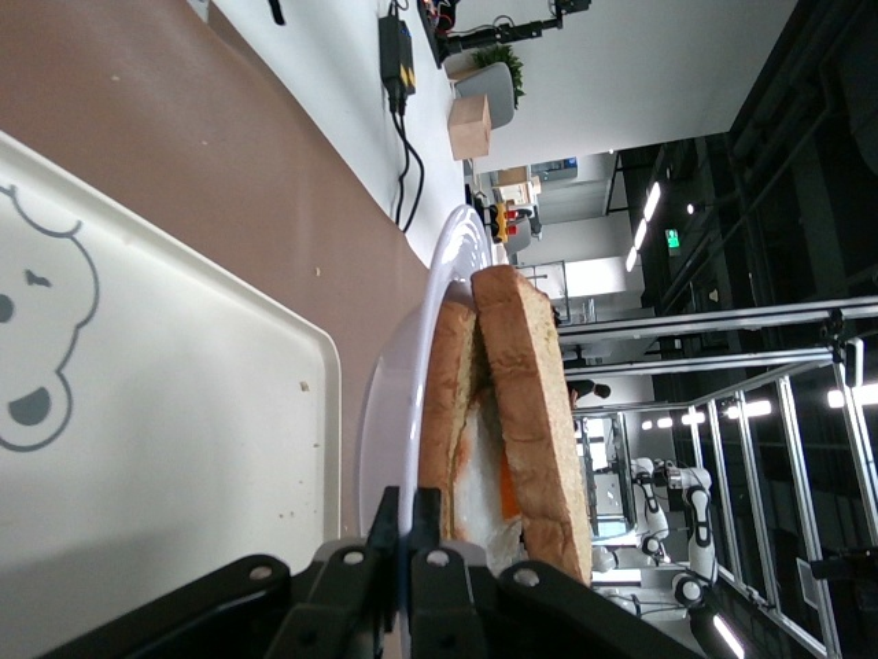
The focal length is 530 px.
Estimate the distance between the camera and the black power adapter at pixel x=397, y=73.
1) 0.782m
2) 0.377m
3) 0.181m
1)
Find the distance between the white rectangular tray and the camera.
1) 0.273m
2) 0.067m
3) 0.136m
1)
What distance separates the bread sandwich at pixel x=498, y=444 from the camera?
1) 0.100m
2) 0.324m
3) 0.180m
3)
